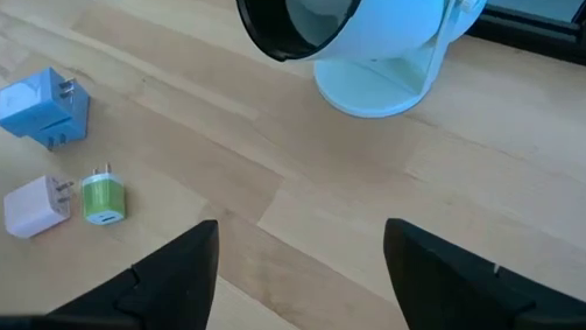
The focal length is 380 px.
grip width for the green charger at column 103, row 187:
3.3 cm
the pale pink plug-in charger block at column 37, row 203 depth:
32.3 cm
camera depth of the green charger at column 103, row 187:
31.5 cm
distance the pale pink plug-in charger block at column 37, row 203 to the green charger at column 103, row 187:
6.3 cm
